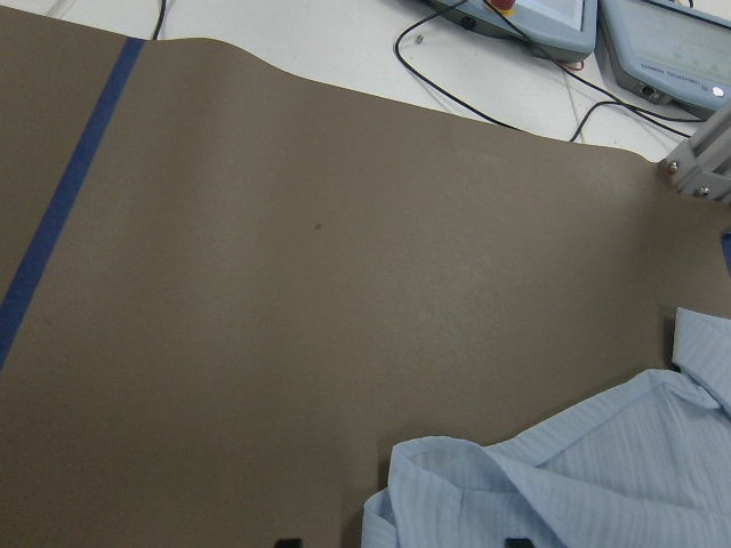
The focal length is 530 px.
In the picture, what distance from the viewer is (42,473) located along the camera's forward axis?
0.615 feet

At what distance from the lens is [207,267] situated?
249 mm

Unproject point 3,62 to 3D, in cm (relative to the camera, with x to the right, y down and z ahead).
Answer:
(-19.3, -11.5, 28.2)

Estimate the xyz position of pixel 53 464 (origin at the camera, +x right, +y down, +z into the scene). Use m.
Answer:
(-0.112, 0.067, 0.190)

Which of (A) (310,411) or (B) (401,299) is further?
(B) (401,299)

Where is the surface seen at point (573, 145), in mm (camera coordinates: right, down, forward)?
(147, -93, 376)

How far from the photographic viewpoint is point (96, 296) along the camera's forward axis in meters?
0.227

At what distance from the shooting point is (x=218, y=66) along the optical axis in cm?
32.2

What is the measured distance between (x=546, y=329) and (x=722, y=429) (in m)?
0.106

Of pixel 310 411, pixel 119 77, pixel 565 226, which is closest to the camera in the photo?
pixel 310 411

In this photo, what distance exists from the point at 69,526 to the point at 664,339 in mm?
302

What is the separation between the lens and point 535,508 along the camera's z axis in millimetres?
216

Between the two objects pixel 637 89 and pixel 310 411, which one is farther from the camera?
pixel 637 89

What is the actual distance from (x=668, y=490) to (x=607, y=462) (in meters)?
0.033

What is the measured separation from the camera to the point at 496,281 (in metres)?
0.292

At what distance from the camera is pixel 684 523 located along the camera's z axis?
0.242 m

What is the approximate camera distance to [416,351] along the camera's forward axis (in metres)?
0.255

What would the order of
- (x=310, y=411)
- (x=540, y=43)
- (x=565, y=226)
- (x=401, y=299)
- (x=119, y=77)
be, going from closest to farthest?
(x=310, y=411) < (x=401, y=299) < (x=119, y=77) < (x=565, y=226) < (x=540, y=43)

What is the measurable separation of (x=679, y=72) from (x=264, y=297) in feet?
2.136

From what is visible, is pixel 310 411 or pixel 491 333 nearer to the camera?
pixel 310 411

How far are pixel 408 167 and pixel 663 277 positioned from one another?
6.80 inches

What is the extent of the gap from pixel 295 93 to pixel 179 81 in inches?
2.66

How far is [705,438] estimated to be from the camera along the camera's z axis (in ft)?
0.894
